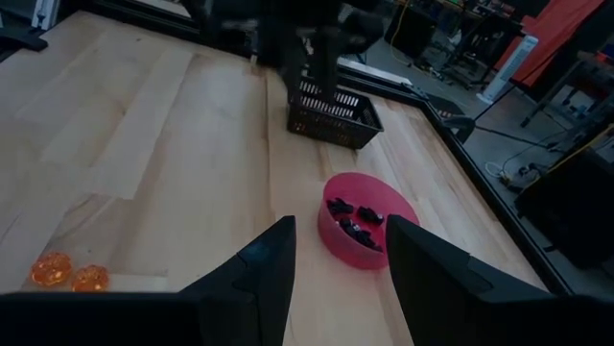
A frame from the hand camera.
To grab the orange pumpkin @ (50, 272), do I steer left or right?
left
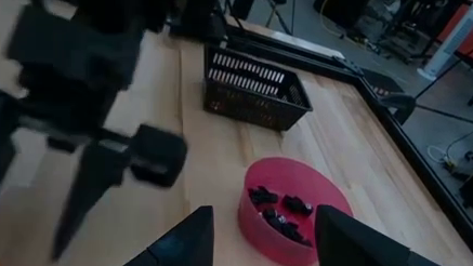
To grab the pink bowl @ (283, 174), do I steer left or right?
right
